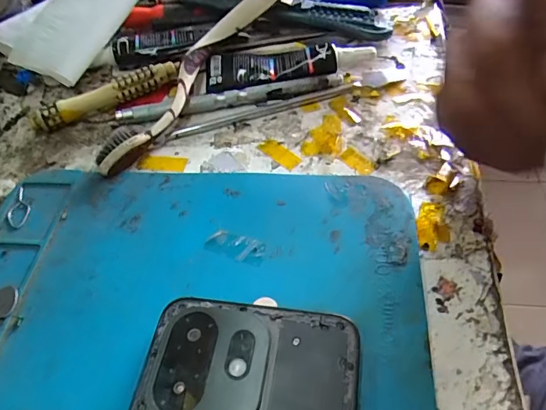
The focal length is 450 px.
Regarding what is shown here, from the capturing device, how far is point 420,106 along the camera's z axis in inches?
9.83

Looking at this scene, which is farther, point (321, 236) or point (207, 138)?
point (207, 138)

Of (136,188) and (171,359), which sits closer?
(171,359)

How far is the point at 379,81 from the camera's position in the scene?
0.27 m

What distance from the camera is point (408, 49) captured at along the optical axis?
11.37 inches

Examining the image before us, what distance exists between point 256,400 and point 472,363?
0.08 m

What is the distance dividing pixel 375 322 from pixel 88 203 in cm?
14.7

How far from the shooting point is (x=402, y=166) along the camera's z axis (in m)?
0.22

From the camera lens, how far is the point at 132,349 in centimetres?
17.6

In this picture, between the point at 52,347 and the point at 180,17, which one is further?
the point at 180,17

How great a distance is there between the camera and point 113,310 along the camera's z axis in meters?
0.19

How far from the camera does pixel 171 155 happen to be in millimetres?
243

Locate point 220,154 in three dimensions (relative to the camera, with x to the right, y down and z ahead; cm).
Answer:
(-2.8, -2.7, 24.1)

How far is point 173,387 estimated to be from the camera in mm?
154

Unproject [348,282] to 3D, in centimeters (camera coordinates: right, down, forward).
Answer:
(3.1, 3.2, 18.4)

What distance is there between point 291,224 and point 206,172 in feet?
0.18

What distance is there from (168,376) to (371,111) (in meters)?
0.17

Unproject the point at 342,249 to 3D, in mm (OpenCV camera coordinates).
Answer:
(30, 19, 194)

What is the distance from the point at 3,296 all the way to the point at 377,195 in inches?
6.69

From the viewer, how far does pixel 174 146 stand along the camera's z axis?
0.25m

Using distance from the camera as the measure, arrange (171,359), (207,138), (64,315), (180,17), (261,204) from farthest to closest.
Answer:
1. (180,17)
2. (207,138)
3. (261,204)
4. (64,315)
5. (171,359)

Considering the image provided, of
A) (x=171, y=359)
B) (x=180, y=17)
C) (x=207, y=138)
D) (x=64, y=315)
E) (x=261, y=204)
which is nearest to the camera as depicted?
(x=171, y=359)

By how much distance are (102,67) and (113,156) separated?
3.98 inches
